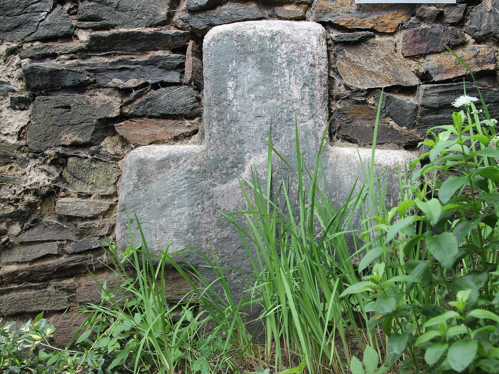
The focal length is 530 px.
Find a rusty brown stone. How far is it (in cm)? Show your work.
Pixel: (352, 12)
Opposite edges: (313, 1), (407, 19)
Span in pixels = sqrt((407 - 313)**2 + (19 - 1)**2) = 96 px
Real span ~ 25.9 cm
Depth = focal length * real span / span in pixels = 530 * 25.9 / 96 = 143.0 cm
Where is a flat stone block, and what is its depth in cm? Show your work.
Pixel: (240, 140)
Opposite edges: (123, 246), (325, 33)
Span in pixels = sqrt((325 - 123)**2 + (246 - 33)**2) = 294 px
Real span ~ 75.1 cm
Depth = focal length * real span / span in pixels = 530 * 75.1 / 294 = 135.4 cm
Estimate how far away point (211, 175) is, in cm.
136.2
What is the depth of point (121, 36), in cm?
146.8
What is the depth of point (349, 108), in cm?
142.8
